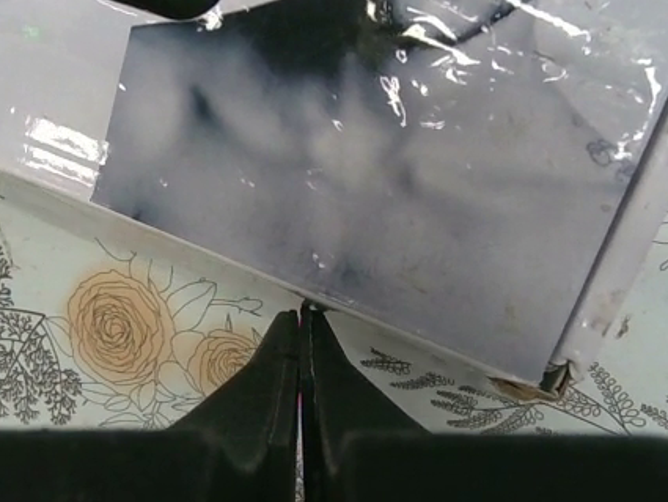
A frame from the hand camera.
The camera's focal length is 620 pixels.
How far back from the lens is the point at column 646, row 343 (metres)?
0.158 metres
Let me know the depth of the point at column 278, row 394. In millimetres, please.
93 millimetres
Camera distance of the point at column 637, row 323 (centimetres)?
15.7 centimetres
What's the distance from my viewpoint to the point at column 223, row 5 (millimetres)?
105 millimetres
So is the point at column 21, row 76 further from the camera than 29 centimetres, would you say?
No
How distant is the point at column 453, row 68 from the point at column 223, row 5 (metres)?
0.041 metres
